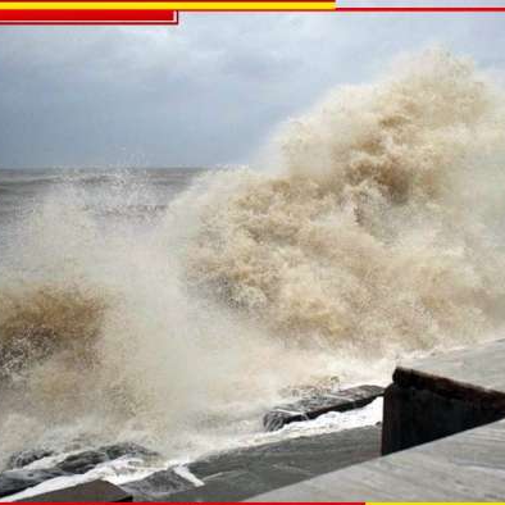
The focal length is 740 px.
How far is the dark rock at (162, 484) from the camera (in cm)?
356.2
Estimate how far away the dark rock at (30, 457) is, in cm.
427.7
